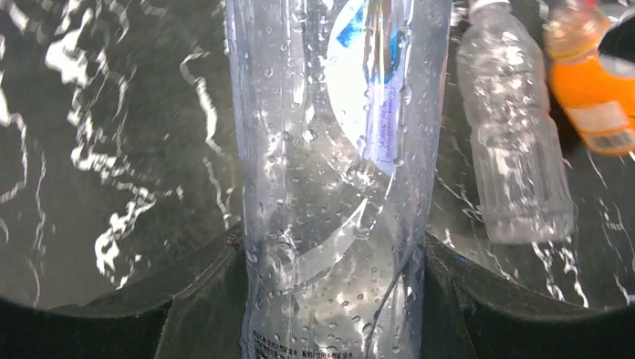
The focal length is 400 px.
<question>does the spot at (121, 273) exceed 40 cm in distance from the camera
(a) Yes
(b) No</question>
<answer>(b)</answer>
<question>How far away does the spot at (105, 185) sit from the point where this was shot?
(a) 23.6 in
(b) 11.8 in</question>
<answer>(b)</answer>
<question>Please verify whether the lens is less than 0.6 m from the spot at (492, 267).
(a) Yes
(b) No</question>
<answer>(a)</answer>
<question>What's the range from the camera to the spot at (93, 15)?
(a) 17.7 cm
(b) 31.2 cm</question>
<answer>(b)</answer>
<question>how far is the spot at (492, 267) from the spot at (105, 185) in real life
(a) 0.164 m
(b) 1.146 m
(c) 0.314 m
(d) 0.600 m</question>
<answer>(c)</answer>
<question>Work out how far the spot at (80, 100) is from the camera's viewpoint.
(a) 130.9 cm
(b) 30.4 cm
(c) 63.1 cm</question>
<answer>(b)</answer>
